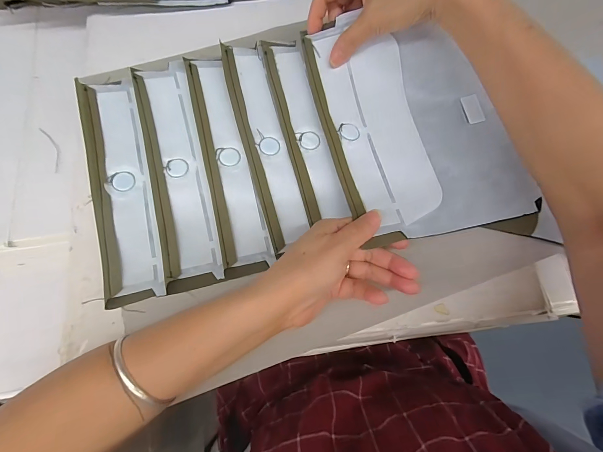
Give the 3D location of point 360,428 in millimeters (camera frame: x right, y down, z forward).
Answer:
(50, 173, 265)

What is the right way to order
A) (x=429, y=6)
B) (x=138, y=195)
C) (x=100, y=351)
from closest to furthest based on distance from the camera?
1. (x=100, y=351)
2. (x=429, y=6)
3. (x=138, y=195)

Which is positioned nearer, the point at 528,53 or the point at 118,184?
the point at 528,53

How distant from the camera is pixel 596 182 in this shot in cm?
23.3

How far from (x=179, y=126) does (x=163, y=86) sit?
0.05m

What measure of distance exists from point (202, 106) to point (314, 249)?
214 millimetres

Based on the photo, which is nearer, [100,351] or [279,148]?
[100,351]

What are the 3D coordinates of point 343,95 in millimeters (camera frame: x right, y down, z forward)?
(46, -144, 336)

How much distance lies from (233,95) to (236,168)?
0.276 feet

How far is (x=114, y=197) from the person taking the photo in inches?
12.40

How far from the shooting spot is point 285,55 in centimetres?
34.8

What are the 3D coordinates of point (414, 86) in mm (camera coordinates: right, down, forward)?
(124, -154, 334)

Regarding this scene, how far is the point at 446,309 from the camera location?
29.4cm

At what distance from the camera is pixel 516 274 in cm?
29.5

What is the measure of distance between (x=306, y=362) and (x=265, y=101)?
1.138 feet

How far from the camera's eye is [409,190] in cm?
30.7

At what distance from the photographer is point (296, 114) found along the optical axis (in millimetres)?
337

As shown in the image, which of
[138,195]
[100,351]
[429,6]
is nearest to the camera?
[100,351]

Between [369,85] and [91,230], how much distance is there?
0.33 metres

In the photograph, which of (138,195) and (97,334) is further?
(138,195)

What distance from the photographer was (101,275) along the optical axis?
29.6cm

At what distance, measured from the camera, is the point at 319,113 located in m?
0.33

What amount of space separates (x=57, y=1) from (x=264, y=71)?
0.26 meters
